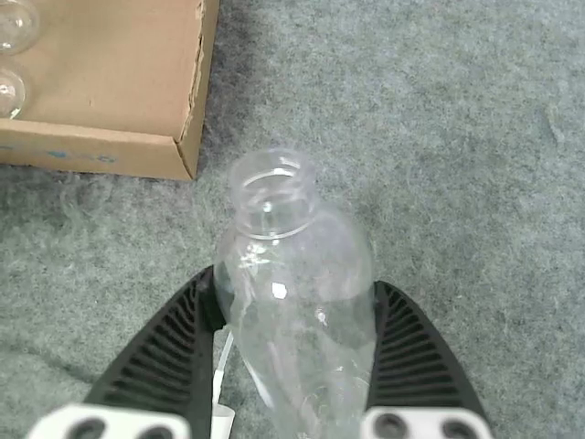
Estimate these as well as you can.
Could you estimate how far the spot at pixel x=308, y=89 is from the camera?
Answer:
257 mm.
Depth-wise, how much farther is the spot at pixel x=473, y=55 than the open bottle near x=294, y=264?
Answer:
150 mm.
Quick check: how far is the spot at pixel x=221, y=66 from the open bottle near x=294, y=264?
Answer:
177 mm.
Which of the spot at pixel x=221, y=66 and the spot at pixel x=46, y=133 is the camera farther from?
Answer:
The spot at pixel x=221, y=66.
How far is the spot at pixel x=142, y=245 away from the spot at pixel x=46, y=133?
Answer:
72 mm.
